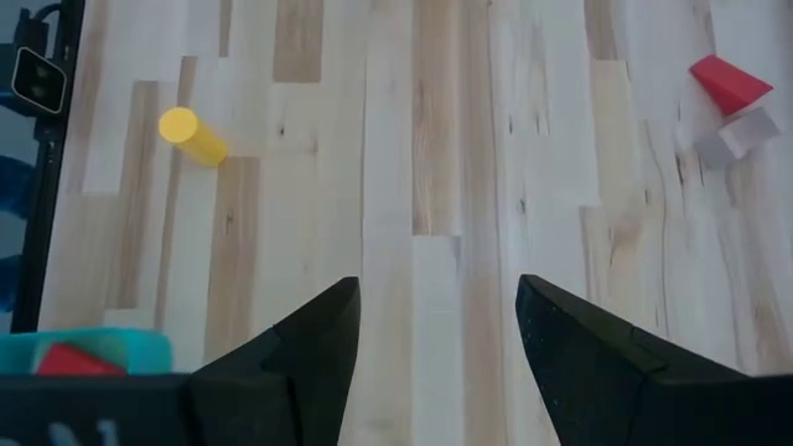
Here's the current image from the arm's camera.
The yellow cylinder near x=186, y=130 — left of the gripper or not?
yes

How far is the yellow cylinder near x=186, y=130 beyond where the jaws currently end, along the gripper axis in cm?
around 21.9cm

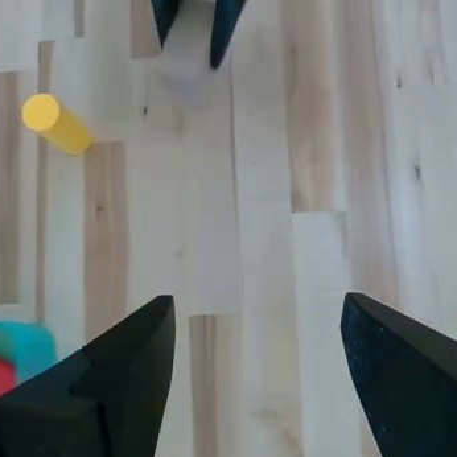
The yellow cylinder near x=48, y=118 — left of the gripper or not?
yes

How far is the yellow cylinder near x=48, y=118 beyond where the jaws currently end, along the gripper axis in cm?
around 23.4cm

